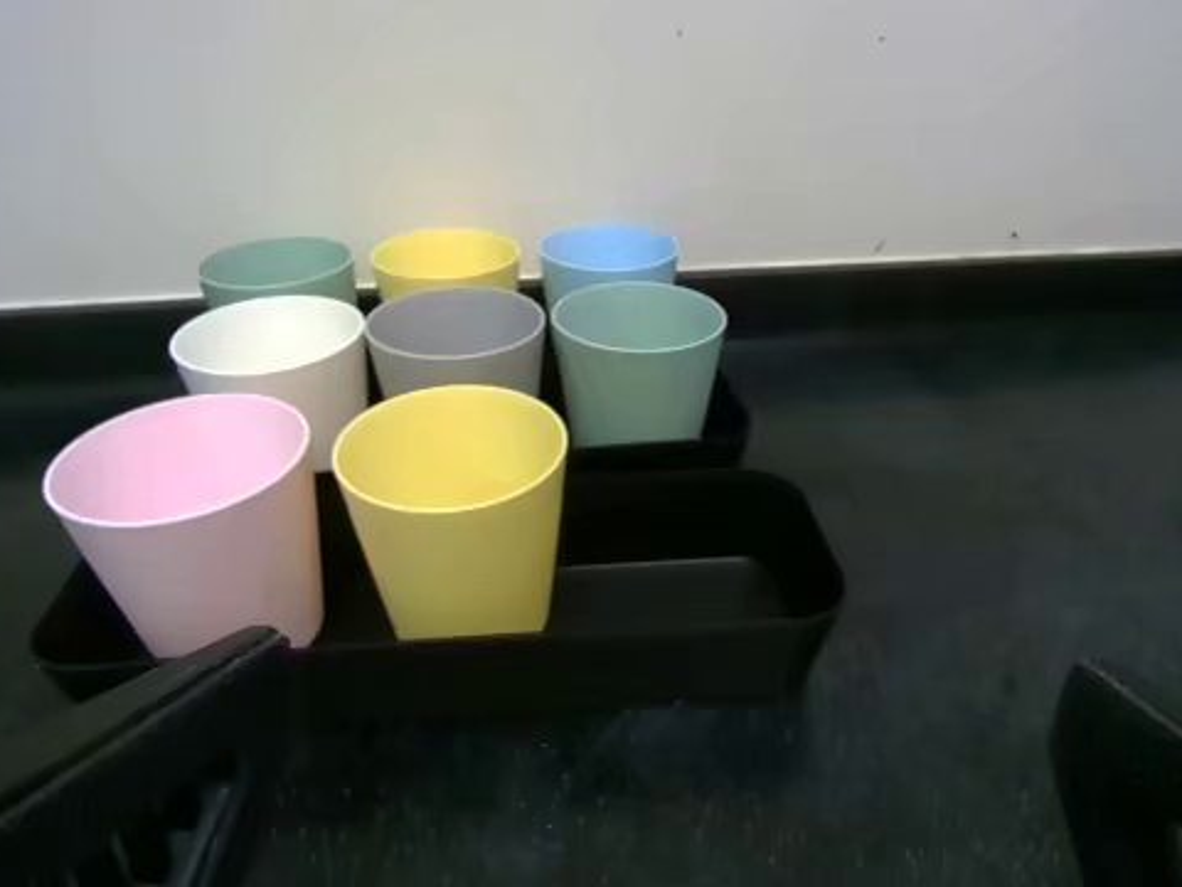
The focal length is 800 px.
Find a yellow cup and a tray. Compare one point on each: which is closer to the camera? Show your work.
Yellow cup: pixel (449, 454), depth ≈ 28.9 cm
Tray: pixel (695, 592), depth ≈ 32.8 cm
Depths: 28.9 < 32.8
Closer to the camera: yellow cup
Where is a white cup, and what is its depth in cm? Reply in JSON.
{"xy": [274, 346], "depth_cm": 36.1}
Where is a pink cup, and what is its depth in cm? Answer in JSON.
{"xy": [176, 489], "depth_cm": 28.2}
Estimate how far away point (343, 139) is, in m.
0.431
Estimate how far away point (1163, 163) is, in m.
0.543
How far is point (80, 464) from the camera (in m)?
0.255
